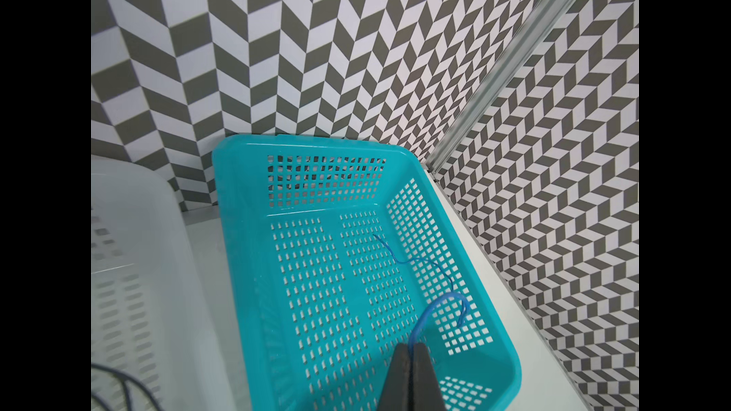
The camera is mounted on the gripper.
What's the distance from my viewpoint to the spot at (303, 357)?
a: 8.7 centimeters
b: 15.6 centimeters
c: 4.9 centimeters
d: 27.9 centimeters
d

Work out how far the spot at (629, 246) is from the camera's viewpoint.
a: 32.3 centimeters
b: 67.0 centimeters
a

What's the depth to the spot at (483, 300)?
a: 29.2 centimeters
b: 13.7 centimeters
a

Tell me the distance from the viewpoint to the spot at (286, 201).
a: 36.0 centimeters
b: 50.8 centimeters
a

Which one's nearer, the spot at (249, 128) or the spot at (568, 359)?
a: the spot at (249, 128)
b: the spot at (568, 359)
a

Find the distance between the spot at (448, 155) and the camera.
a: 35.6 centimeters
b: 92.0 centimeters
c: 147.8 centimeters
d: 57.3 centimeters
d

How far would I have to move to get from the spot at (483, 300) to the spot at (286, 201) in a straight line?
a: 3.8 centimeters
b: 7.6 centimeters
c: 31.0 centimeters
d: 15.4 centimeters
c

